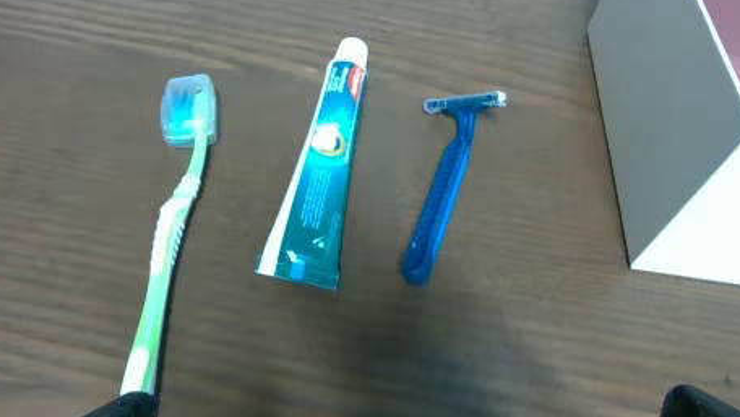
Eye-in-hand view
<question>What's the depth to the point at x=598, y=380?
(1) 0.962 metres
(2) 0.576 metres
(3) 0.206 metres
(4) 0.345 metres</question>
<answer>3</answer>
<question>Between the point at x=124, y=8 and the point at x=422, y=271, which is at greater depth?
(1) the point at x=124, y=8
(2) the point at x=422, y=271</question>
<answer>1</answer>
<question>Do you think the point at x=589, y=15 or the point at x=348, y=411 is closer to the camera?
(1) the point at x=589, y=15
(2) the point at x=348, y=411</question>
<answer>2</answer>
<question>Quick one: depth of the point at x=326, y=326?
(1) 0.344 metres
(2) 0.131 metres
(3) 0.213 metres</question>
<answer>3</answer>
<question>Depth to the point at x=739, y=249, please.
(1) 0.220 metres
(2) 0.313 metres</question>
<answer>1</answer>
<question>Between the point at x=348, y=411 and the point at x=124, y=8, how far is it?
(1) 0.433 metres
(2) 0.272 metres</question>
<answer>2</answer>
<question>Based on this photo, what's the distance between the point at x=326, y=326 and the point at x=598, y=380?
(1) 0.113 metres
(2) 0.055 metres
(3) 0.229 metres</question>
<answer>1</answer>
